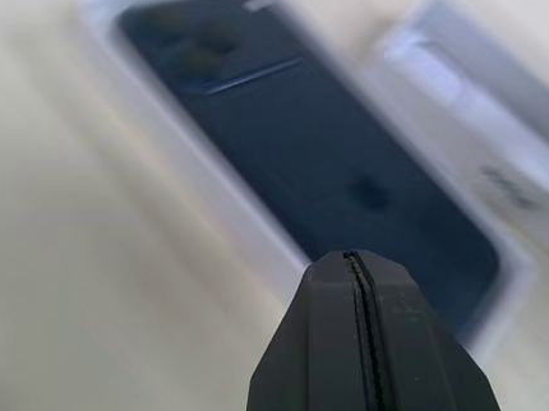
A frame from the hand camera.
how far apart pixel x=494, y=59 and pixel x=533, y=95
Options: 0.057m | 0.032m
0.032m
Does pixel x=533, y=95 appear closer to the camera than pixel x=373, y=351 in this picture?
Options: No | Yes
No
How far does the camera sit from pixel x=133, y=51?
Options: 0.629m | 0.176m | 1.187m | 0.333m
0.176m
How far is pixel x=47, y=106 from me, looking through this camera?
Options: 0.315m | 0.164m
0.164m
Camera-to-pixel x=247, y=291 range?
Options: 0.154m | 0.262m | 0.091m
0.154m
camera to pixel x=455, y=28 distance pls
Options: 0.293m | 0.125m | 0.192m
0.293m
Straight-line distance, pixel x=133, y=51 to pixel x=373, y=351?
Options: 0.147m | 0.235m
0.147m
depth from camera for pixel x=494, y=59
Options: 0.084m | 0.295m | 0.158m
0.295m
